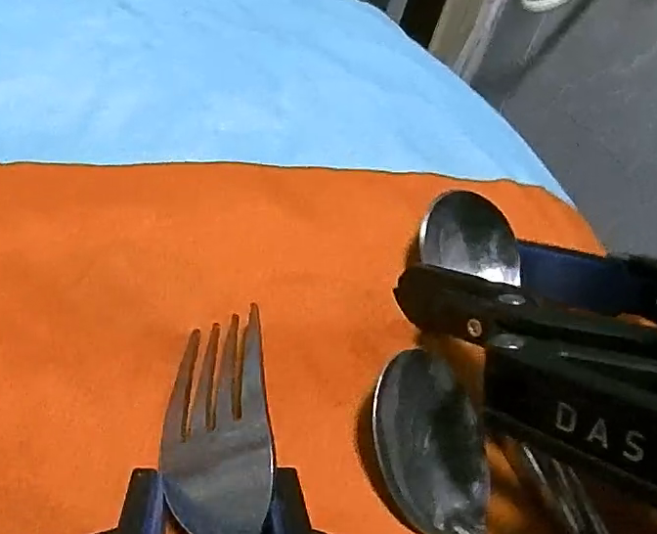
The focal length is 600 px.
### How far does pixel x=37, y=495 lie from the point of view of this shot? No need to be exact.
Estimated at 10 cm.

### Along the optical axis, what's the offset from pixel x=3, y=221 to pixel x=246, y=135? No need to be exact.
Roughly 7 cm farther from the camera.

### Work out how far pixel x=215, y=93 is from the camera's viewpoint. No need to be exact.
About 23 cm from the camera.

